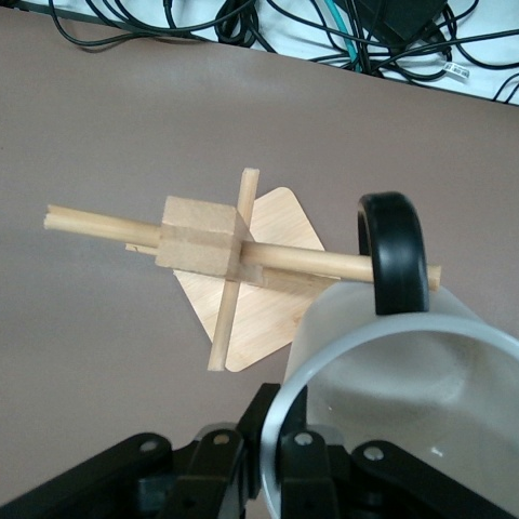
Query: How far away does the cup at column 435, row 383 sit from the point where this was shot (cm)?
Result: Approx. 18.7 centimeters
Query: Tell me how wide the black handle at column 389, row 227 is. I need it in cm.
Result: Approx. 1.5 centimeters
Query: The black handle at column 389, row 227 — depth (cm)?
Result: Approx. 11.7 centimeters
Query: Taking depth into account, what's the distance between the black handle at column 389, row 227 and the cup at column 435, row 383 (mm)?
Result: Approx. 101 millimeters
